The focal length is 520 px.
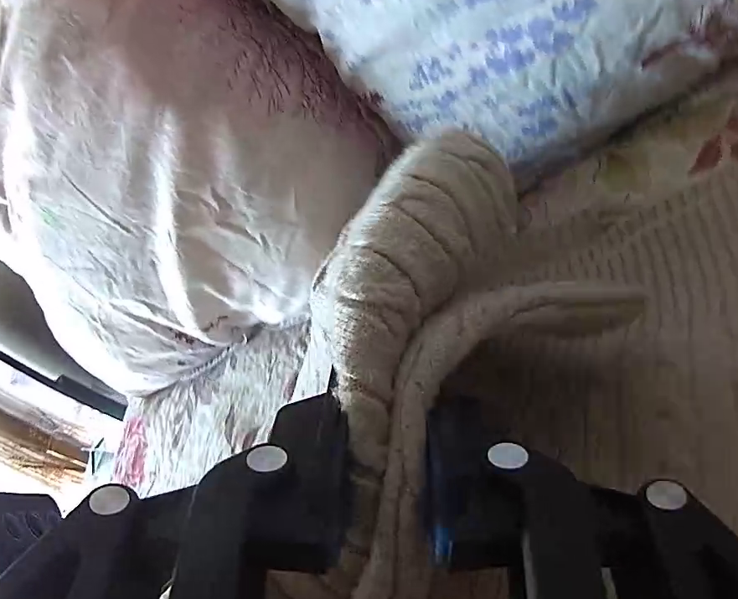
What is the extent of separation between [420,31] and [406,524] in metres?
0.18

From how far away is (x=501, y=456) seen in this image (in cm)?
8.1

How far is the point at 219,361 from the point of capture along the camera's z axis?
488 mm

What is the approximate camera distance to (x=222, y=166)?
0.26 metres

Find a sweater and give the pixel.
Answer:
[422, 262]

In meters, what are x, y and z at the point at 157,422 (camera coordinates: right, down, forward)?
(-0.243, 0.148, 0.554)

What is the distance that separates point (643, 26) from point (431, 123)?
11.5 cm

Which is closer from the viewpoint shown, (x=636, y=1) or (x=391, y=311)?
(x=391, y=311)

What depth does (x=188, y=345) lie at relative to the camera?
0.43 m

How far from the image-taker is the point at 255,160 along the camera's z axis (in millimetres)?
261

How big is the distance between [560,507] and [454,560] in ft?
0.06

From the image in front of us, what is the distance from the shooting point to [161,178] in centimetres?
27.4

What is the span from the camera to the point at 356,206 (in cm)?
28.3

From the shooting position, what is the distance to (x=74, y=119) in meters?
0.26

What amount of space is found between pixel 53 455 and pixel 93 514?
304.5 cm

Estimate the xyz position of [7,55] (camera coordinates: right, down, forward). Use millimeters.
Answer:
(-244, -150, 253)

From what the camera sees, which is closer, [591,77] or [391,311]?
[391,311]

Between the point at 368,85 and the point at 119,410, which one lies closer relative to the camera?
the point at 368,85
